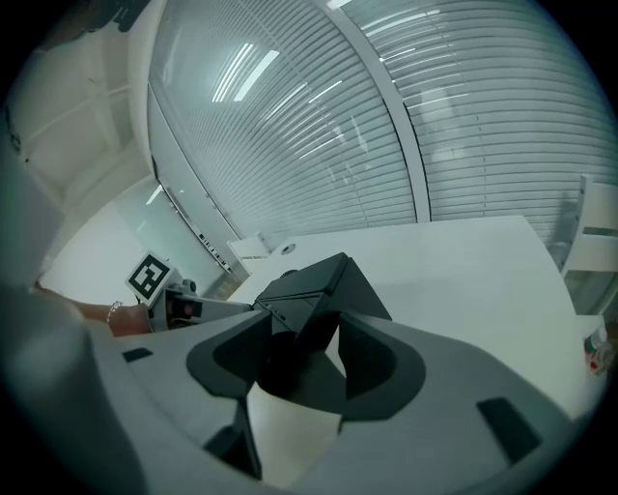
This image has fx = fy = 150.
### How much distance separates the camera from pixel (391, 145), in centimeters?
around 28.2 centimeters

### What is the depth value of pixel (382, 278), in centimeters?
around 26.0 centimeters

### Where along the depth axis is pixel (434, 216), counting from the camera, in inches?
around 12.6 inches

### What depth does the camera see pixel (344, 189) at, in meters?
around 0.422 meters

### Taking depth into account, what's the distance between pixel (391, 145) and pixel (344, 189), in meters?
around 0.180 meters

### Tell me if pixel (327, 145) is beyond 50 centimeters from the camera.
nope

